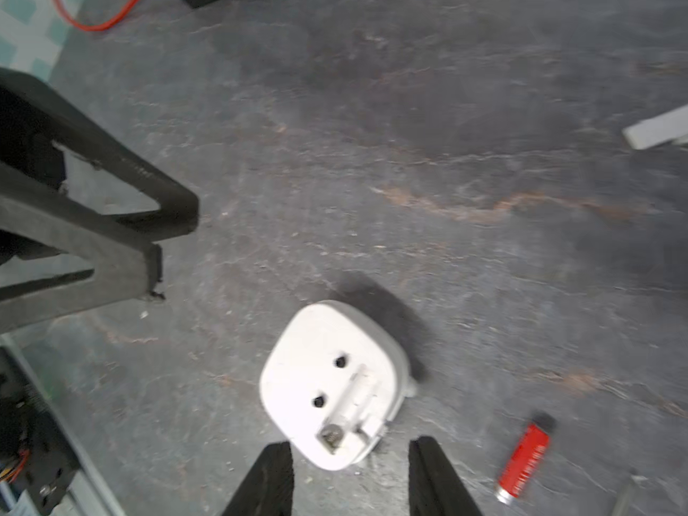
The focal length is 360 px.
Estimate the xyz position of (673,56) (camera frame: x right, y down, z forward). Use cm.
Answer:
(20.3, -11.5, 21.8)

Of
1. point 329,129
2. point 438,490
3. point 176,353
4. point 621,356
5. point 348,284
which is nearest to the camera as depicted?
point 438,490

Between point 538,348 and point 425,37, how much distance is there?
0.231 m

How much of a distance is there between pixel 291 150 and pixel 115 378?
283 mm

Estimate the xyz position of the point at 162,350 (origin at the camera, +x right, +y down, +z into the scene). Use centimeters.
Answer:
(-17.7, 8.5, 34.8)

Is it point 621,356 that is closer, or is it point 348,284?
point 621,356

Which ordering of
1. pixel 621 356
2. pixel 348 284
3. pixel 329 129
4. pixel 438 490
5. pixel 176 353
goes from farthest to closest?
1. pixel 176 353
2. pixel 329 129
3. pixel 348 284
4. pixel 621 356
5. pixel 438 490

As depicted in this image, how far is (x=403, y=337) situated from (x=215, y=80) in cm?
30.1

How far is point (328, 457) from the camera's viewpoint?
23.0 cm

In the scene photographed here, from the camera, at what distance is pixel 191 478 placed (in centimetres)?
31.6

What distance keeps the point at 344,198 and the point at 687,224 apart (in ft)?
0.723

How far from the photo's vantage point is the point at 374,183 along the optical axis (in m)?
0.284

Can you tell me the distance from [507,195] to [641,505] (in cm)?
18.6

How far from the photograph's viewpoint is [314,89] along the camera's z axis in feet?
1.045

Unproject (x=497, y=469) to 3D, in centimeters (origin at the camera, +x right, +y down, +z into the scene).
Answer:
(9.9, 12.8, 22.5)

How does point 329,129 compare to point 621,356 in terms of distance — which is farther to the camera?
point 329,129

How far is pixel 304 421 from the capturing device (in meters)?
0.238

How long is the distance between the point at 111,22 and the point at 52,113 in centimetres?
42.2

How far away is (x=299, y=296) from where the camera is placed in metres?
0.297

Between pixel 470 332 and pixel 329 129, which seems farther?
pixel 329 129

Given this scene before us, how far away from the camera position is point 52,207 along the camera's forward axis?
0.323 ft

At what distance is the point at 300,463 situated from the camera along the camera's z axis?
0.911 feet

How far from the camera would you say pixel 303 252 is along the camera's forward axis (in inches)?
11.85
